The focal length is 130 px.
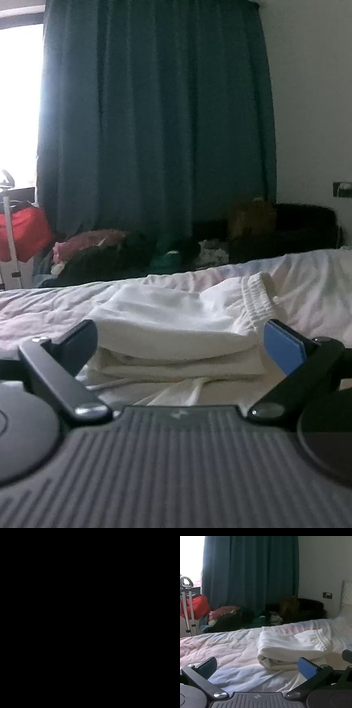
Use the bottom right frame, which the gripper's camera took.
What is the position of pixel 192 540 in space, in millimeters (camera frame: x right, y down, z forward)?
(-1082, -1255, 1346)

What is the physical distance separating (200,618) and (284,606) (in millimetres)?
1122

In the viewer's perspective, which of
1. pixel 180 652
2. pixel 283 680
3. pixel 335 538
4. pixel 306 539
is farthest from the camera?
pixel 306 539

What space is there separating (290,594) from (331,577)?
731mm

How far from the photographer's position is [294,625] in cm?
99.9

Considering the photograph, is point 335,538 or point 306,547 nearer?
point 335,538

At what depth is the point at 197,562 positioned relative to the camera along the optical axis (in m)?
1.487

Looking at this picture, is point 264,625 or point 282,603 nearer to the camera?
point 264,625

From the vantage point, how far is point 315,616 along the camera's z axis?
1584 millimetres

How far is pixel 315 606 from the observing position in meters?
1.691

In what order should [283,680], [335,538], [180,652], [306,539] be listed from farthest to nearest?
[306,539] > [335,538] > [180,652] > [283,680]

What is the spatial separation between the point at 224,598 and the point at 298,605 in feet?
3.481

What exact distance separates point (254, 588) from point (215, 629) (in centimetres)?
80.7

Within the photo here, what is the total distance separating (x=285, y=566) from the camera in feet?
6.050

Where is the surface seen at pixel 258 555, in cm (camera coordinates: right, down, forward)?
(-9.2, -99.2, 166.0)

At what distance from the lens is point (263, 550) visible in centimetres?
166.4

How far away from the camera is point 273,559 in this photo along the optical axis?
1.757m

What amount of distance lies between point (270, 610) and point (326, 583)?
0.926m

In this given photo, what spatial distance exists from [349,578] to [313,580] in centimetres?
60.0

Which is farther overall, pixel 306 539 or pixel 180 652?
pixel 306 539

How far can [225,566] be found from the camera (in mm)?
1525

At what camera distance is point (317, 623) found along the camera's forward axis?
3.529 feet

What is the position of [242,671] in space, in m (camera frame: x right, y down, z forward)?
(-0.097, 0.205, 0.482)
